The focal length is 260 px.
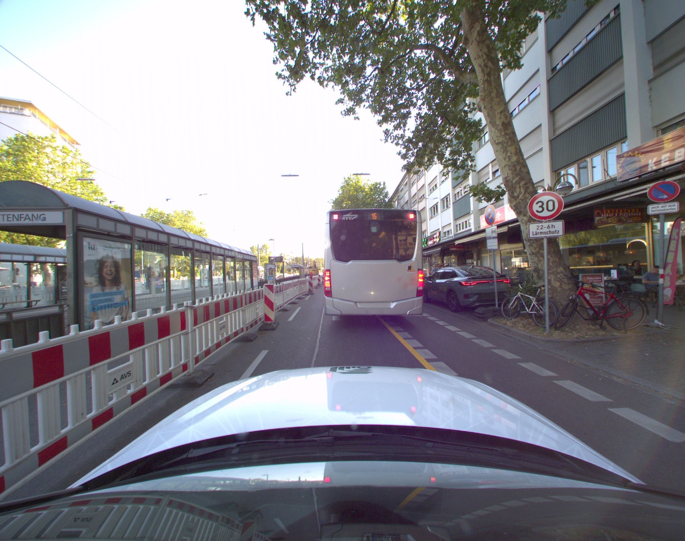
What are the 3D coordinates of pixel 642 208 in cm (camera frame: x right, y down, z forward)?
(977, -197, 850)

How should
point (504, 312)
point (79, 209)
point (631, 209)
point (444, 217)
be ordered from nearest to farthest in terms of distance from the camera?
point (79, 209), point (504, 312), point (631, 209), point (444, 217)

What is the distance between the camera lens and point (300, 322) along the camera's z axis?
7528mm

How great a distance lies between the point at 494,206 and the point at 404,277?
3.36m

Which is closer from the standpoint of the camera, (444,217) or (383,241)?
(383,241)

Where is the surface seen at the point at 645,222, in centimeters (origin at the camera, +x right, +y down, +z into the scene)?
(985, -153, 846)

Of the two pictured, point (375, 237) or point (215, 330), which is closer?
point (215, 330)

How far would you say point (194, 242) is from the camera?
8786 mm

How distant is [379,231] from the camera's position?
6.36 metres

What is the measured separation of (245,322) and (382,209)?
168 inches

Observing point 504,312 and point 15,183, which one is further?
point 504,312

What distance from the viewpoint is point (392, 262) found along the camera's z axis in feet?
21.0

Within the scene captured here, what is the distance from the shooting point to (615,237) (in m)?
14.8

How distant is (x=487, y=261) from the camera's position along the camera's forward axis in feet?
60.7

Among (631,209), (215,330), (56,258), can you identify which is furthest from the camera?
(56,258)

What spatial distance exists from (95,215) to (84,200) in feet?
1.62

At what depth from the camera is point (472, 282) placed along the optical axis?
809 cm

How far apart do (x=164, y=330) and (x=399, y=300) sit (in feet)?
15.8

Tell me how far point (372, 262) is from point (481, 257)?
52.8 ft

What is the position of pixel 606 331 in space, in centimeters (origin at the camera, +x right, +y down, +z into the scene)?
(534, 126, 528)

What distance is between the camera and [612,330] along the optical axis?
5295 millimetres

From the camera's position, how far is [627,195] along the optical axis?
724cm

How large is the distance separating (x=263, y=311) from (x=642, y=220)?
1244 centimetres
